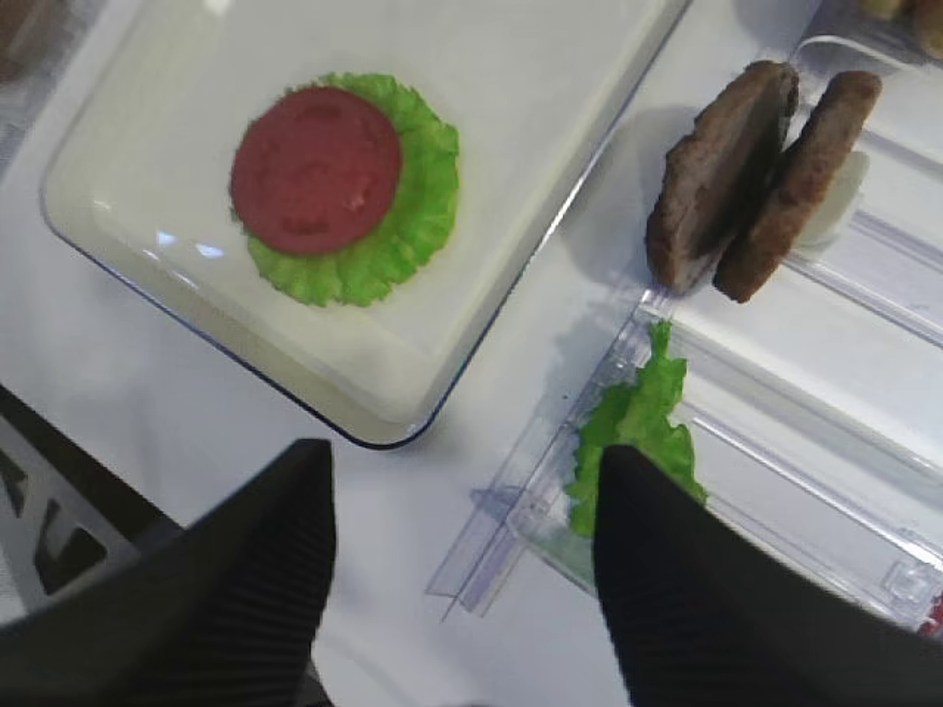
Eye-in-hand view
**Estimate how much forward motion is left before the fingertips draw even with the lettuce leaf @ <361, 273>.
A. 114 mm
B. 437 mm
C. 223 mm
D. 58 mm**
C

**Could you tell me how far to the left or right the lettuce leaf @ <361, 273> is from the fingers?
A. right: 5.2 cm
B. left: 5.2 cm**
B

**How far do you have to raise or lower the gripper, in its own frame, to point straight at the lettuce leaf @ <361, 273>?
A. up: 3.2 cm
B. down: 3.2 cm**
B

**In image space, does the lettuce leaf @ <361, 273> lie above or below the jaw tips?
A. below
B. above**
B

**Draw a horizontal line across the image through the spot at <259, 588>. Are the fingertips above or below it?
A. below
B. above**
B

